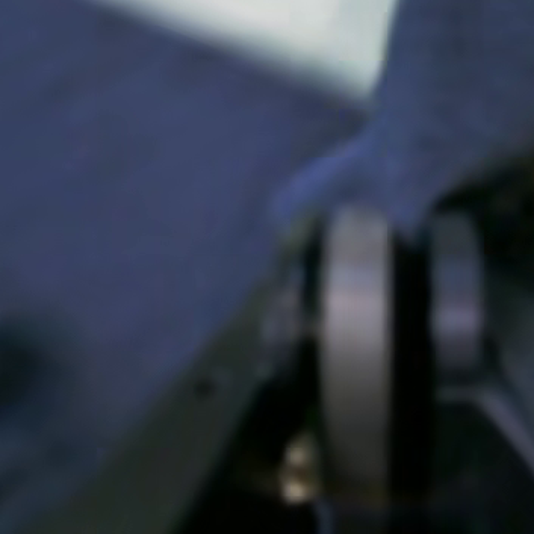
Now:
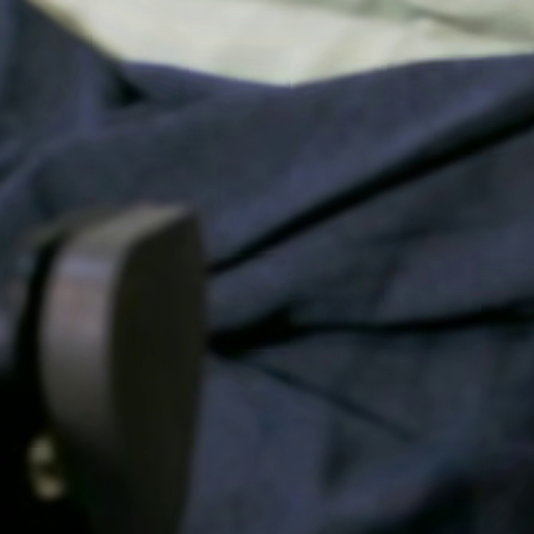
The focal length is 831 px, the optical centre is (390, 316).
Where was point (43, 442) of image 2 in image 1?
on the gripper
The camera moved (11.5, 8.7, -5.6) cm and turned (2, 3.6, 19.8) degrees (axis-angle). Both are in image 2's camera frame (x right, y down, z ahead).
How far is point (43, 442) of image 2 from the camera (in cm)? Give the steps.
Same point in image 1: it moves with the camera, so can't triangulate
Estimated depth ≈ 8.4 cm
